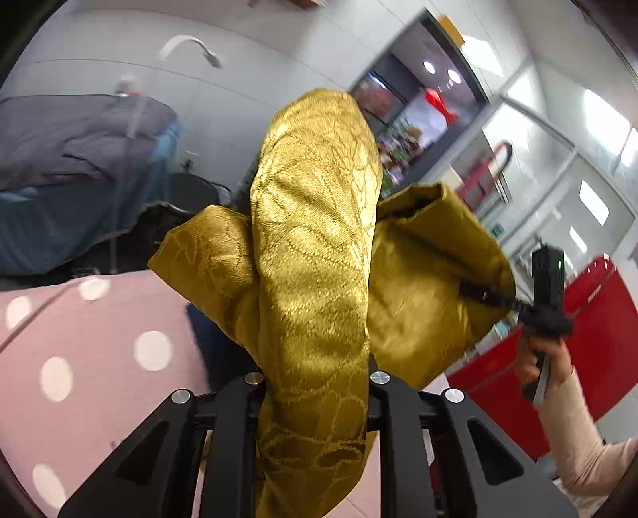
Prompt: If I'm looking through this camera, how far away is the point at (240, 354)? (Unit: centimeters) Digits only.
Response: 44.3

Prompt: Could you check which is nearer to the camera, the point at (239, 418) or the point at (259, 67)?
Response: point at (239, 418)

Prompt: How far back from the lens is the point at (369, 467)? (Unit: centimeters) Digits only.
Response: 36.4

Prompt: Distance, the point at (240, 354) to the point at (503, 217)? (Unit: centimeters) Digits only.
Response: 359.7

